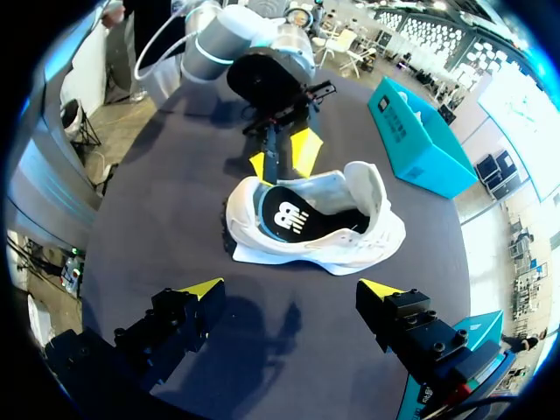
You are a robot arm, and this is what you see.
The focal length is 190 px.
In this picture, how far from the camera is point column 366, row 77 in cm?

291.7 cm

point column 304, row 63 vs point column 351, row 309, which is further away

point column 351, row 309

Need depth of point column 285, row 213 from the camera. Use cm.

20.3 cm

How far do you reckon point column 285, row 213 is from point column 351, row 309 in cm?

19.0 cm

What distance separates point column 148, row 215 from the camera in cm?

23.5 cm

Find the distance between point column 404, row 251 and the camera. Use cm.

32.6 cm

